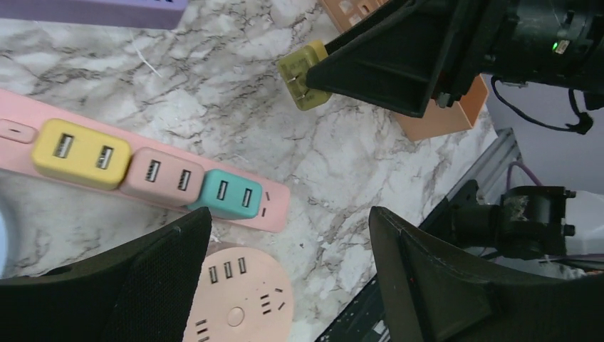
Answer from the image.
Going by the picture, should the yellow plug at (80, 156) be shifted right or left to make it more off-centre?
left
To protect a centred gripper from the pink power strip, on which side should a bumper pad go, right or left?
left
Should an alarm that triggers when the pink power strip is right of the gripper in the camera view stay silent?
yes
